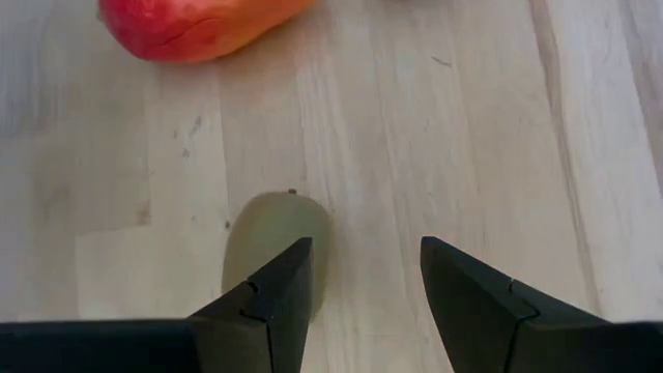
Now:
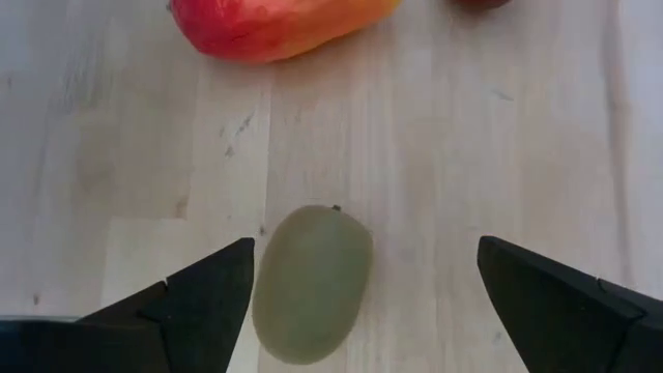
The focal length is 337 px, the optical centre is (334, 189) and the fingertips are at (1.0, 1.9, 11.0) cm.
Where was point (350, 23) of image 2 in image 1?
[283, 10]
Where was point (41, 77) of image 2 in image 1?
out of view
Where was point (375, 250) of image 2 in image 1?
[338, 228]
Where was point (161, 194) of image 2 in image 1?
[122, 204]
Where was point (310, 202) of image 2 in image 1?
[266, 190]
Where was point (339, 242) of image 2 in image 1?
[298, 224]
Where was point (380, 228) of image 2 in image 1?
[341, 207]
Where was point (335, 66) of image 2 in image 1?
[277, 56]
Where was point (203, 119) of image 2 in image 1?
[154, 125]
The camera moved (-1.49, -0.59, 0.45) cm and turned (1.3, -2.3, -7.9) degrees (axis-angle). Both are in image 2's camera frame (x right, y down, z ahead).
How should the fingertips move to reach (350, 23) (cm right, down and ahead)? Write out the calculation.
Same point in image 1: (283, 10)
Lens distortion: small
With the camera's turn undone = (283, 10) rotated by (-1.3, 2.3, 7.9) degrees = (321, 16)
Shift in x = 321 - 350 = -29 px
Pixels from centre = 321 - 334 = -13 px
Depth = (focal length × move right - pixels from centre × move ahead) / shift = (337 × (-1.49) - (-13) × 0.45) / (-29) = (-502.13 - (-5.85)) / (-29) = -496.28 / (-29) = 17.1 cm
Right of the camera = (x - centre x) × depth / focal length = (350 - 334) × 17.1 / 337 = 0.8 cm
Down from the camera = (y - centre y) × depth / focal length = (23 - 189) × 17.1 / 337 = -8.4 cm
Offset = (right, down, depth) - fingertips = (0.8, -8.4, 17.1) - (1.0, 1.9, 11.0) = (-0.2, -10.3, 6.1) cm
Between the fingers? no
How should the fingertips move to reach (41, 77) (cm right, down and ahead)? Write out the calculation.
Same point in image 1: out of view, so can't triangulate
Depth ≈ 20.7 cm
Right of the camera ≈ -18.2 cm
Down from the camera ≈ -7.0 cm
Offset = (right, down, depth) - fingertips = (-18.2, -7.0, 20.7) - (1.0, 1.9, 11.0) = (-19.2, -8.9, 9.7) cm
Between the fingers? no
